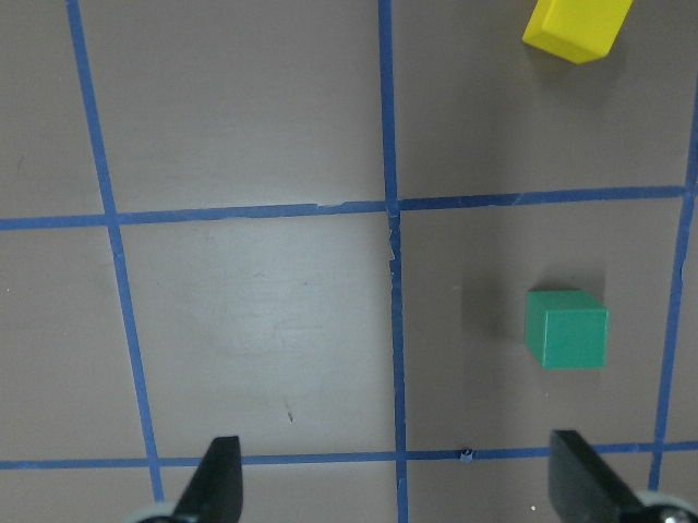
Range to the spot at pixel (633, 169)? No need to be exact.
41 centimeters
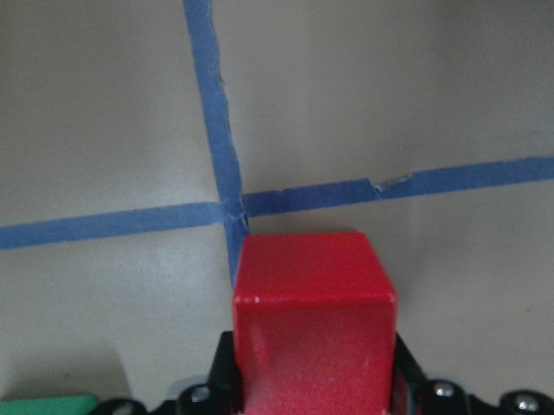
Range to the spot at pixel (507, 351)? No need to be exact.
18 centimeters
